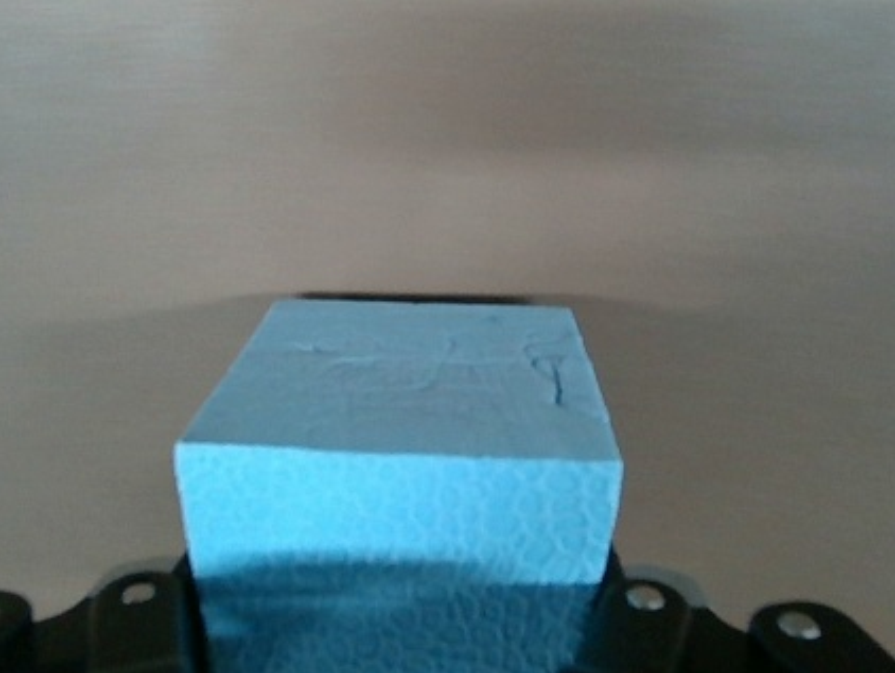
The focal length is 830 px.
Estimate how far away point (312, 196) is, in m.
0.16
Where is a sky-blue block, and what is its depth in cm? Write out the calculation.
Pixel: (399, 472)
Edges: (186, 518), (612, 525)
Size in the image = sqrt((612 - 186)**2 + (525 - 518)**2) = 426 px
Physical size ~ 5.7 cm
Depth = focal length * physical size / size in the image = 830 * 5.7 / 426 = 11.1 cm
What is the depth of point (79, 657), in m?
0.11
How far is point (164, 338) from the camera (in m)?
0.17
